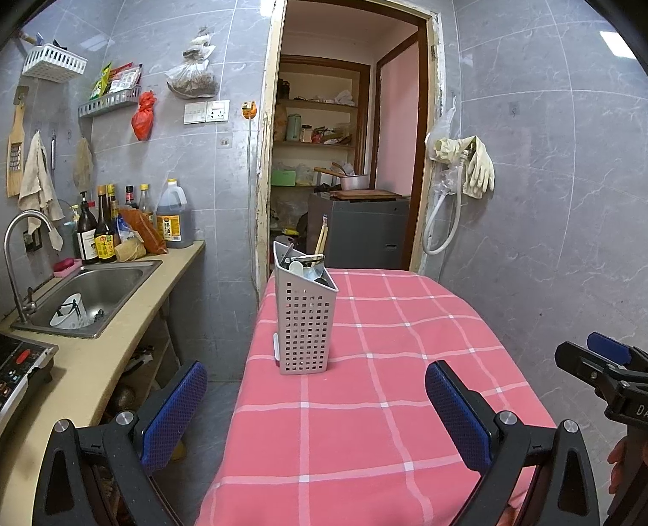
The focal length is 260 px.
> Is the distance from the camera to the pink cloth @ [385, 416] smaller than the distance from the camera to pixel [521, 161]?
Yes
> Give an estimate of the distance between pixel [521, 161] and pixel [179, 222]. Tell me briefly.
120.8 centimetres
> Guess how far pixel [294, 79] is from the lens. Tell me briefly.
About 190.4 centimetres from the camera.
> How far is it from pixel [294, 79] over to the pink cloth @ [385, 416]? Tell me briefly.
About 246.4 centimetres.
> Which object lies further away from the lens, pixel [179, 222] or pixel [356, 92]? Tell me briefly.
Looks like pixel [356, 92].
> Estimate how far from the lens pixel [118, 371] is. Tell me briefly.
About 29.0 centimetres.
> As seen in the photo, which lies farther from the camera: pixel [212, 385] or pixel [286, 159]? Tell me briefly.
The more distant is pixel [286, 159].
